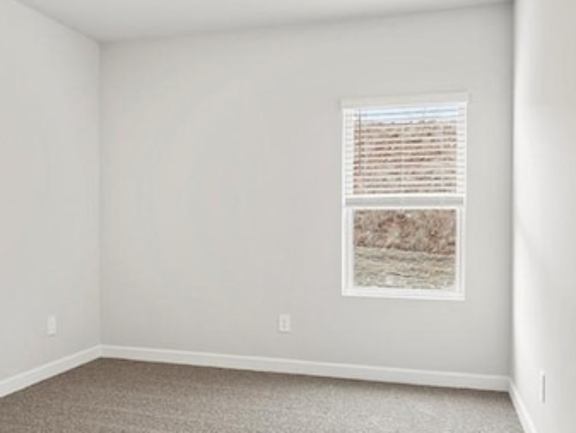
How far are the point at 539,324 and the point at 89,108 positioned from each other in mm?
3563

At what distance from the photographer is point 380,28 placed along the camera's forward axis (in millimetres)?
4351

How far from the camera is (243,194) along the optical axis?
4.61 metres

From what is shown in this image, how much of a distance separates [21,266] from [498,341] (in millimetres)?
3185

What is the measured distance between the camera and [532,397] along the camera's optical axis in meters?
3.16

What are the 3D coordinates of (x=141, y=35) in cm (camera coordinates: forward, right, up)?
(476, -113, 139)

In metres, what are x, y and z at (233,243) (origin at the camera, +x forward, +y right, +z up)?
(4.63, -0.41, -0.21)

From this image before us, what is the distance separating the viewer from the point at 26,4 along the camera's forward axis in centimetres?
405

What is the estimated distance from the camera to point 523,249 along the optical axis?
3516 mm

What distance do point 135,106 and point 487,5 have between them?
104 inches

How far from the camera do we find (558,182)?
2.56m

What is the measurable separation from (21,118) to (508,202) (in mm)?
3239

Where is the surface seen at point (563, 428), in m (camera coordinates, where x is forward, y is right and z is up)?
(2.41, 1.05, -0.81)

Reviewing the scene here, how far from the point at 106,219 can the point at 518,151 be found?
3.07 meters

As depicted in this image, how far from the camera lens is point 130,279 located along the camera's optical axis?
192 inches

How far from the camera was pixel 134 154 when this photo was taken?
4.87m

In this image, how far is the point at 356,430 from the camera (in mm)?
3328

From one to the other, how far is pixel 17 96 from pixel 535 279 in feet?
10.8
